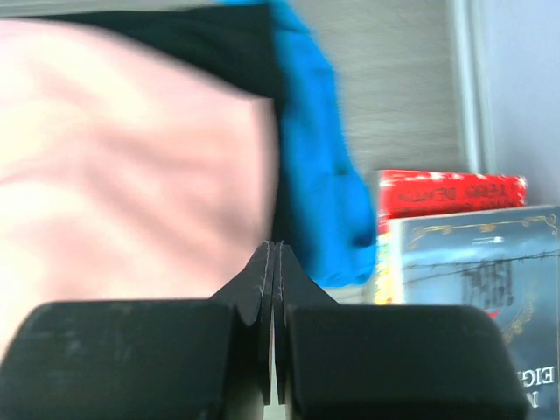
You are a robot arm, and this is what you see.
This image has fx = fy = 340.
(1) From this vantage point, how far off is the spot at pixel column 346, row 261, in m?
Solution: 0.265 meters
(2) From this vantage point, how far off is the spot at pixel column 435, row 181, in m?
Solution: 0.278 meters
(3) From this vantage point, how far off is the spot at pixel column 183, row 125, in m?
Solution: 0.208 meters
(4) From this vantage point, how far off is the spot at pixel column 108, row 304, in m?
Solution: 0.035 meters
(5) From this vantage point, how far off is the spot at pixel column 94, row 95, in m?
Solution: 0.199 meters
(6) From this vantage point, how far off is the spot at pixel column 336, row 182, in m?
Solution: 0.276 meters
